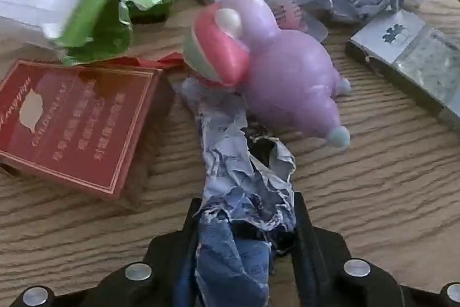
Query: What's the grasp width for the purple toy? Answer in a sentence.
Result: I'd estimate 1.5 inches.
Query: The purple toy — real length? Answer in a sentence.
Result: I make the purple toy about 2.5 inches.
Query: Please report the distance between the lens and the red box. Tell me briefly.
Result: Roughly 5.0 inches from the viewpoint.
